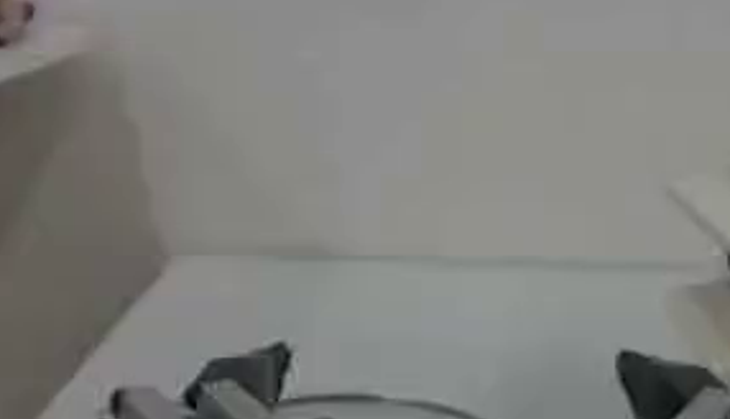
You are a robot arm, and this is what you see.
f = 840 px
Q: What's the z-distance of the surface at (647, 134) from the camera (cm)?
A: The surface at (647, 134) sits about 70.8 centimeters away.
Q: the depth at the surface at (151, 62) (cm)?
A: Around 75.2 centimeters.
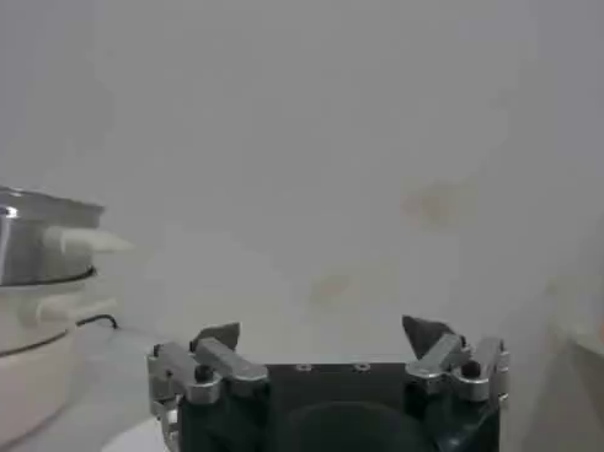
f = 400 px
Q: What's the z-distance of the surface at (442, 273) from the camera (cm)?
A: The surface at (442, 273) sits about 67.0 centimeters away.
Q: the depth at the surface at (437, 312) (cm)?
A: Around 66.8 centimeters.
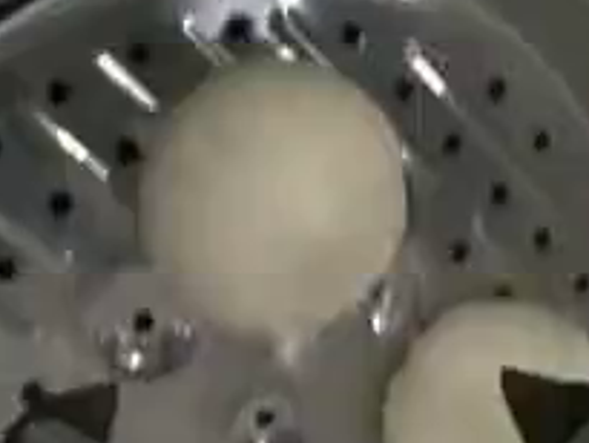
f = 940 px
Q: What's the z-distance of the surface at (360, 237) from the camera (cm)?
A: The surface at (360, 237) sits about 23.8 centimeters away.
Q: the depth at the surface at (234, 24) (cm)?
A: Around 25.9 centimeters.
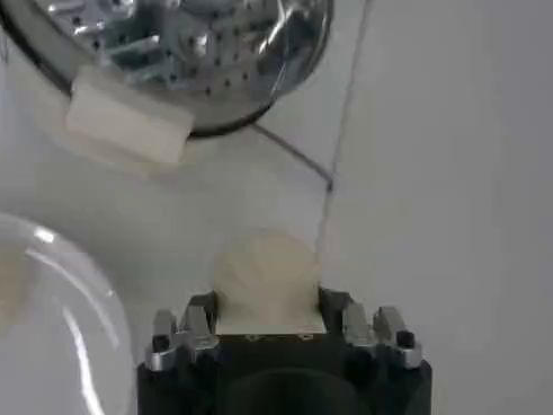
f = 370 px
Q: What's the z-distance of the surface at (203, 205) from the camera (cm)?
A: The surface at (203, 205) sits about 47.0 centimeters away.
Q: the depth at the surface at (493, 197) (cm)?
A: Around 78.5 centimeters.
